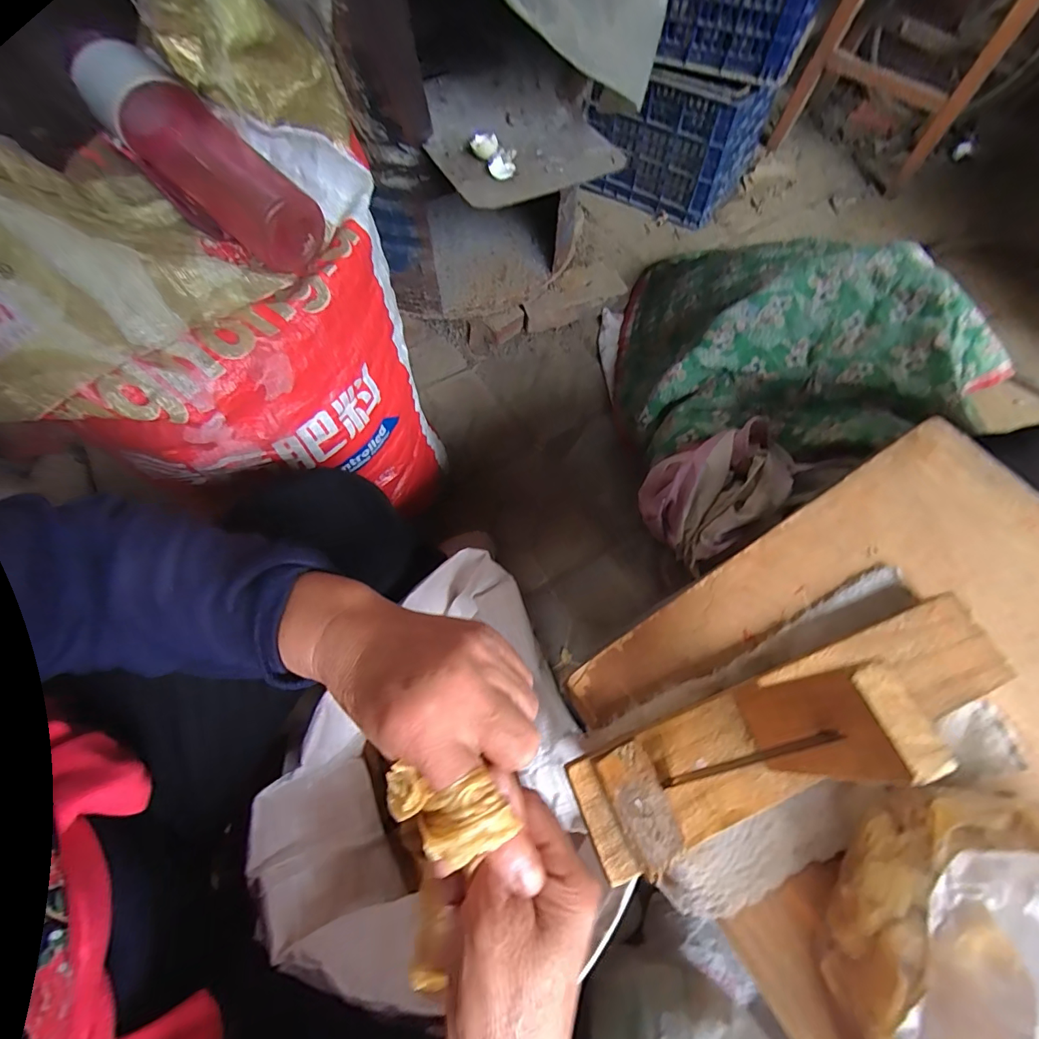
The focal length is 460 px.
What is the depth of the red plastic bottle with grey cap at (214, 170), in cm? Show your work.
Endpoints: (76, 51), (311, 264)
True size: about 26.7 cm
Size in the image = sqrt((311 - 76)^2 + (264 - 51)^2) = 317 px
Depth = focal length * true size / size in the image = 460 * 26.7 / 317 = 38.7 cm
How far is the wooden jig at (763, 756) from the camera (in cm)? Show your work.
Endpoints: (591, 841), (1002, 659)
True size: about 22.1 cm
Size in the image = sqrt((1002 - 591)^2 + (841 - 659)^2) = 449 px
Depth = focal length * true size / size in the image = 460 * 22.1 / 449 = 22.6 cm
